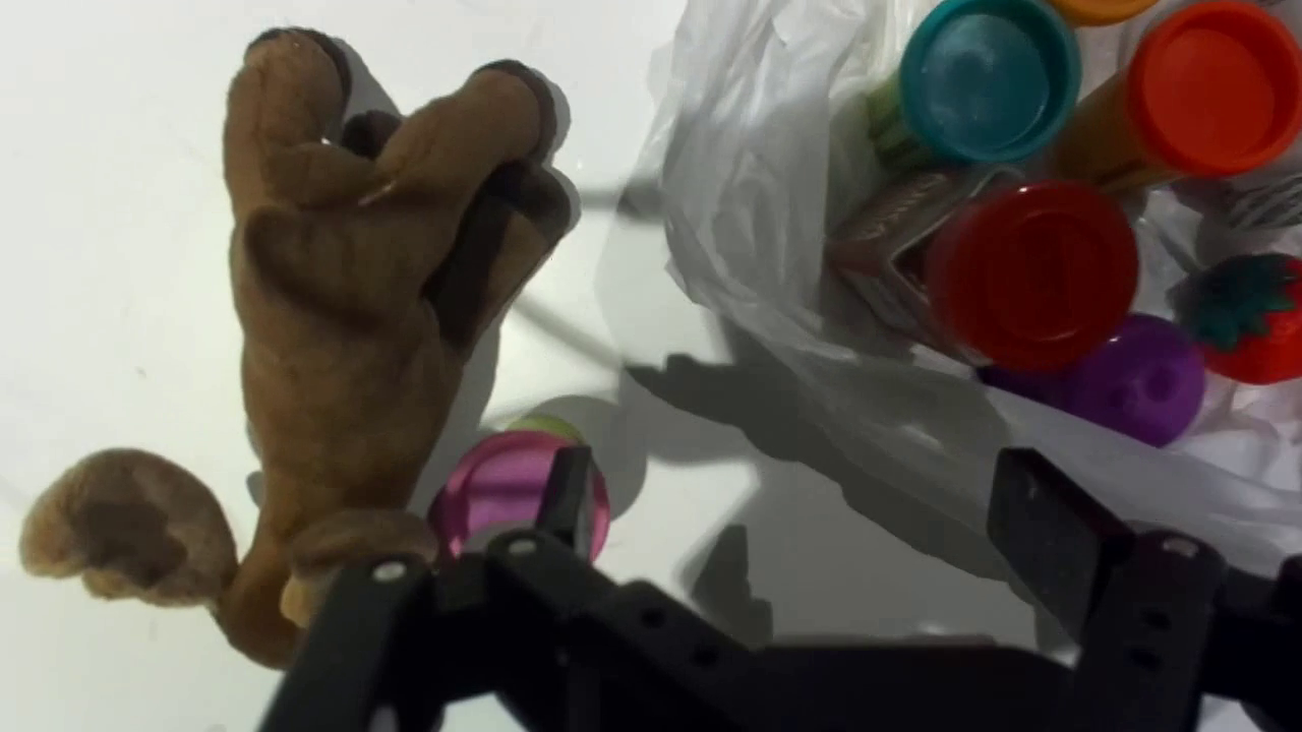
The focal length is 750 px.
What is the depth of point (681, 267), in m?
0.218
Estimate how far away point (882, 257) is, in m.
0.206
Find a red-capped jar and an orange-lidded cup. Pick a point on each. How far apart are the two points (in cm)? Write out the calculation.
Red-capped jar: pixel (992, 257), depth ≈ 17.2 cm
Orange-lidded cup: pixel (1191, 115), depth ≈ 22.1 cm
Gap across the image ≈ 9.5 cm
Depth gap = 22.1 - 17.2 = 4.9 cm
Straight-line distance = √(gap across the image² + depth gap²) = √(9.5² + 4.9²) = 10.7 cm
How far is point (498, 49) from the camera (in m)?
0.258
